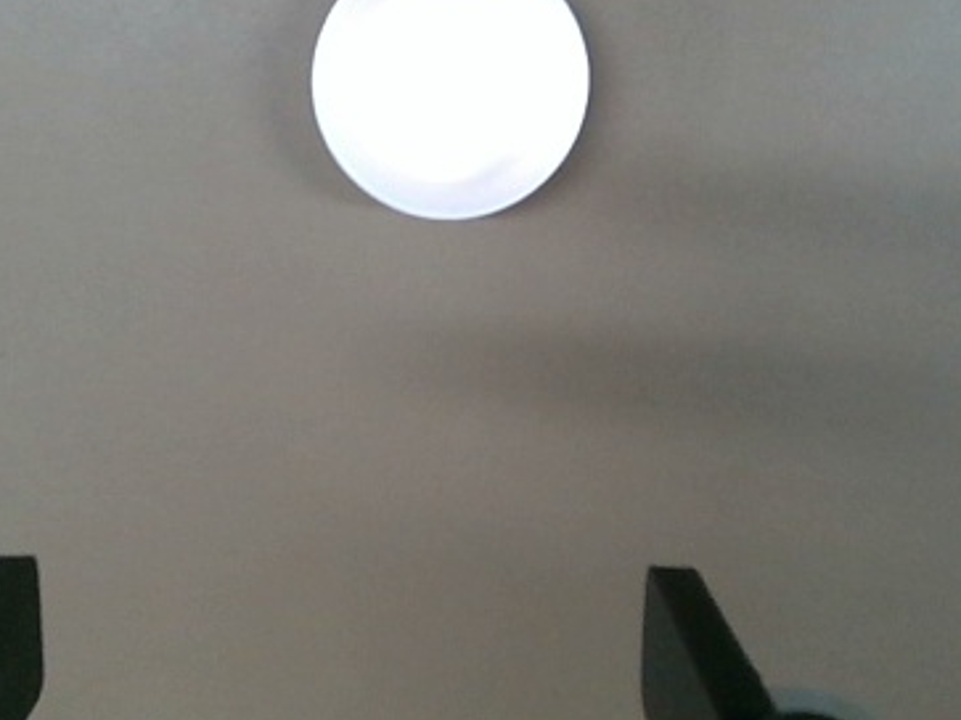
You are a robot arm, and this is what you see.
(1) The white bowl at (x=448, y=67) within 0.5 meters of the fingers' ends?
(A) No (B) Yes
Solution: (B)
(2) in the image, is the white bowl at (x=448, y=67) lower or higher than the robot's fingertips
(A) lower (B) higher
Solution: (B)
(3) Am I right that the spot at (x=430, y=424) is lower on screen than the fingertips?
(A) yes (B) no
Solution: (B)
